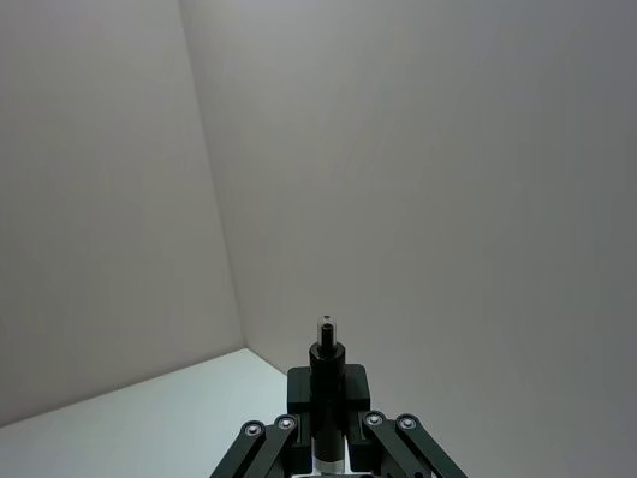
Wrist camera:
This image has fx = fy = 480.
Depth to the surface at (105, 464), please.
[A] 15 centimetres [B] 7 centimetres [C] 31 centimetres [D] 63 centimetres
[D]

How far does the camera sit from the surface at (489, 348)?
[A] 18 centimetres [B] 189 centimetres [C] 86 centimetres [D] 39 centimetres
[D]

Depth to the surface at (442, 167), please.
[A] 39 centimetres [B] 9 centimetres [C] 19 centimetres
[A]

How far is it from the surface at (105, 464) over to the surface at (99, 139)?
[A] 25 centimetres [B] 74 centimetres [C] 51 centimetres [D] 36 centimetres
[C]

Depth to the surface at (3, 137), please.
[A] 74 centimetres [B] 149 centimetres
[A]

